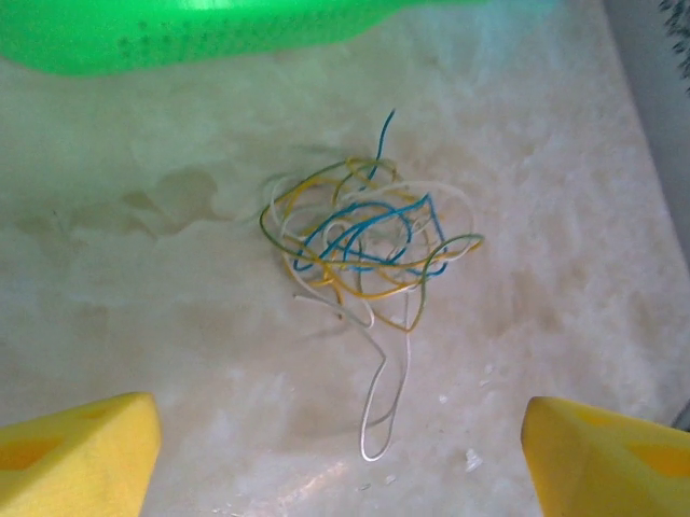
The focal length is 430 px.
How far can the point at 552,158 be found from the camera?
376 millimetres

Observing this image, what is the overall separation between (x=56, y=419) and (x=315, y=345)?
13.3cm

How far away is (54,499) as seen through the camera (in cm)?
6.2

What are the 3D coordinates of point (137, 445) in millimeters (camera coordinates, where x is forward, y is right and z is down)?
(86, -41, 37)

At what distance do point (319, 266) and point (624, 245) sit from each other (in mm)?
372

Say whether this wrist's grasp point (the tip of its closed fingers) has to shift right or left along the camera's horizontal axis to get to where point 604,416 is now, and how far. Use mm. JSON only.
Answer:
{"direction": "right", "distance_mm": 50}

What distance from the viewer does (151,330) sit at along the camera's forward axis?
0.537 ft

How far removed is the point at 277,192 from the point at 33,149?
99 millimetres

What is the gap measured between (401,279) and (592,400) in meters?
0.215

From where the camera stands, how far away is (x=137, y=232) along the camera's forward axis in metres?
0.168

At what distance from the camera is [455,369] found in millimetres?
253

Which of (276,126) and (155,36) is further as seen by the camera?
(276,126)

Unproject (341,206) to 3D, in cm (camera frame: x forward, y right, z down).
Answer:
(22.9, 0.2, -3.0)

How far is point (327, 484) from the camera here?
0.631ft

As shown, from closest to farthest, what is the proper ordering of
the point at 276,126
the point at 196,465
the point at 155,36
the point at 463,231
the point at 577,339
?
the point at 155,36, the point at 196,465, the point at 276,126, the point at 463,231, the point at 577,339

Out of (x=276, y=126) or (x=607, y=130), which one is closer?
(x=276, y=126)

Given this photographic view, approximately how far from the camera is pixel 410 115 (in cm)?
27.7

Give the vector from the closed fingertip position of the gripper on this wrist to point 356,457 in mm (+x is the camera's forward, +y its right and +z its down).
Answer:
(110, 8, 60)

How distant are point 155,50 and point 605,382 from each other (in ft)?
1.294

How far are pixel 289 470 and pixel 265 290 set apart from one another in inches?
3.13

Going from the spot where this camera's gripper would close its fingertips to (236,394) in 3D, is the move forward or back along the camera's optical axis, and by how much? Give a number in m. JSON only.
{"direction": "forward", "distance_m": 0.084}

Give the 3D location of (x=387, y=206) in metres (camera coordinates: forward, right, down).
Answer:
(0.246, 0.029, -0.032)

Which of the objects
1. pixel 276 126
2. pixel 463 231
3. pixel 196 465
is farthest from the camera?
pixel 463 231

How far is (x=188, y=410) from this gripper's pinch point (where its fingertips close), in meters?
0.096

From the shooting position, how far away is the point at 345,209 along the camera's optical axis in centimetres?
22.6

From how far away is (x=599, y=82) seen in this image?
477mm

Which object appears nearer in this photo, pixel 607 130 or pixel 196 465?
pixel 196 465
